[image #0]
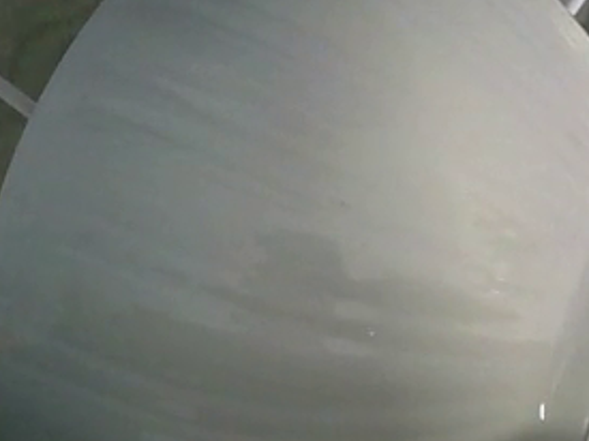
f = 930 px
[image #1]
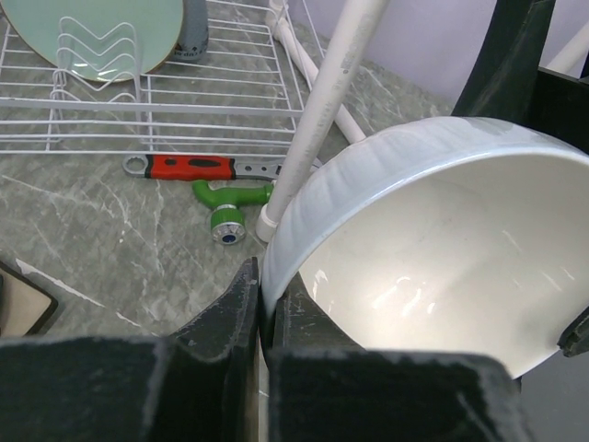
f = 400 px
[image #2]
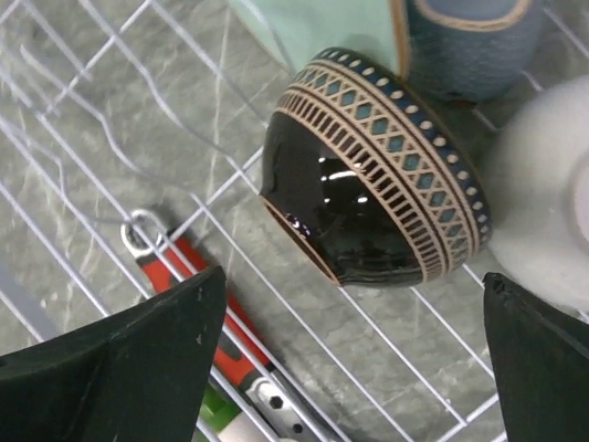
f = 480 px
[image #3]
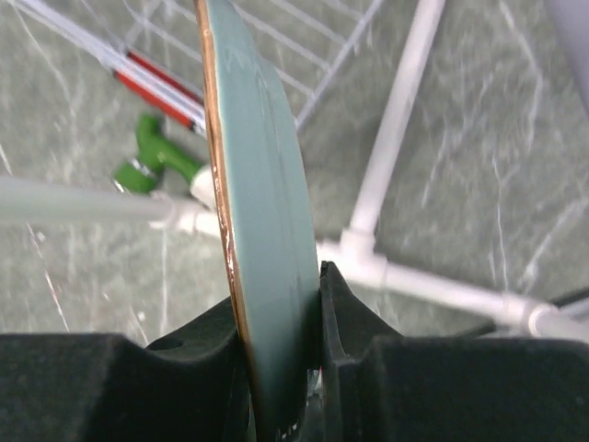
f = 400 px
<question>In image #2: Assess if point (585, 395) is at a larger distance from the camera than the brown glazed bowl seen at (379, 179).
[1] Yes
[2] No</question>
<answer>[2] No</answer>
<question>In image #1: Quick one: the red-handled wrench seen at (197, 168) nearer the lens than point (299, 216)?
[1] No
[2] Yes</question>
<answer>[1] No</answer>
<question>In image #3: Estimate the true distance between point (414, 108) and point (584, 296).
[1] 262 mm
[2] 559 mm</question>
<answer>[1] 262 mm</answer>
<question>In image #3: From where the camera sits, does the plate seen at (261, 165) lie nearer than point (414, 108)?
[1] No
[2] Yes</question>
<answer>[2] Yes</answer>
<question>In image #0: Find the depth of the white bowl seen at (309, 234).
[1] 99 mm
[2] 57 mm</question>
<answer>[1] 99 mm</answer>
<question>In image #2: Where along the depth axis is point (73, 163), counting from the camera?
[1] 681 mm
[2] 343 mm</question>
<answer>[2] 343 mm</answer>
